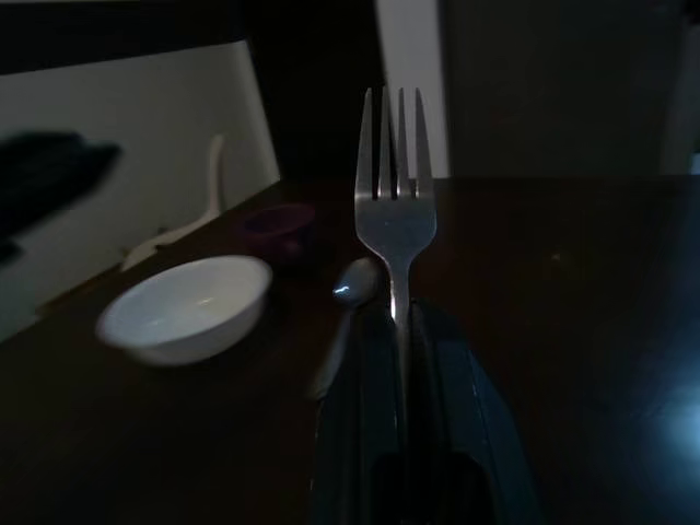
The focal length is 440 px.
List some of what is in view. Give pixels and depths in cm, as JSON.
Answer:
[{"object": "fork", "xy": [395, 208], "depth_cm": 12.2}]

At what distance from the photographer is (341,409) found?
7.1 cm

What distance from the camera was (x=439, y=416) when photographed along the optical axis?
2.72 inches

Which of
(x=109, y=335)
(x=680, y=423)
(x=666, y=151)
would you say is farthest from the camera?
(x=666, y=151)

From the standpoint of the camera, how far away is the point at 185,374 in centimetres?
39.7

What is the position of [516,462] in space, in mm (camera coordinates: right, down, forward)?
(24, 31, 65)

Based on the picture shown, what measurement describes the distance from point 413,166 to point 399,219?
0.58 inches

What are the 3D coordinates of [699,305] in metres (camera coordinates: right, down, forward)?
(0.290, 0.042, 0.367)

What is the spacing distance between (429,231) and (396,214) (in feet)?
0.033

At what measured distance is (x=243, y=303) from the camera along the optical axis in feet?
1.525

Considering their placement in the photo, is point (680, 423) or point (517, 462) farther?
point (680, 423)

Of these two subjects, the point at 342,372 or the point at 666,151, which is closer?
the point at 342,372

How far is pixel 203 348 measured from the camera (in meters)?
0.378

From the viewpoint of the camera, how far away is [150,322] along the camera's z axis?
439 millimetres

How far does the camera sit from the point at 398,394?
70 mm

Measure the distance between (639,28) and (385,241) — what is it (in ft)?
3.447

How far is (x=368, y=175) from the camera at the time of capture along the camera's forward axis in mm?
134
